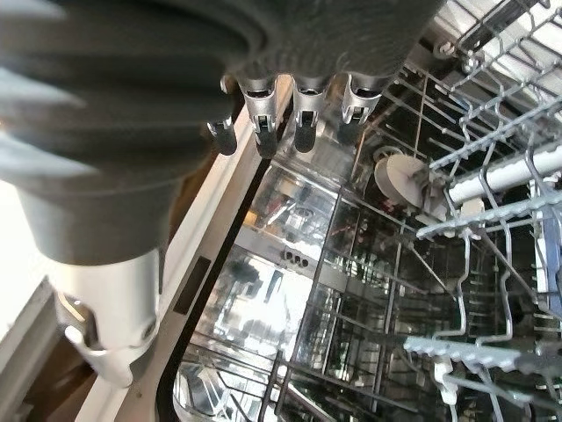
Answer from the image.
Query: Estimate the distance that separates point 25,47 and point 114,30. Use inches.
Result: 0.5 inches.
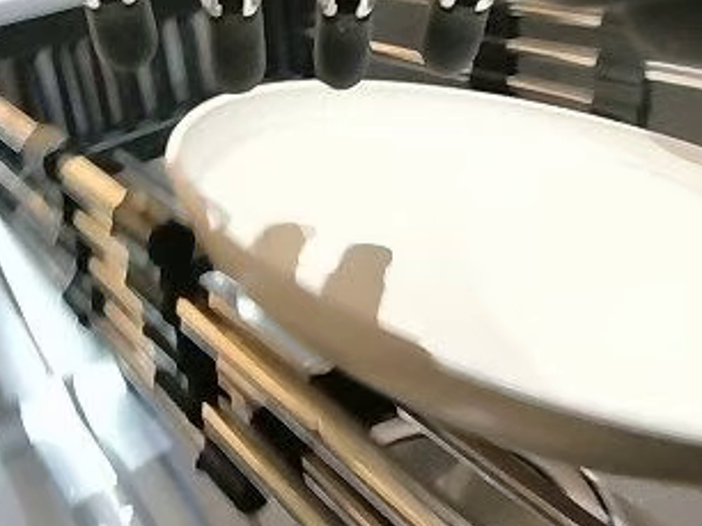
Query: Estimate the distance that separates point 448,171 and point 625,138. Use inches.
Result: 2.7 inches.
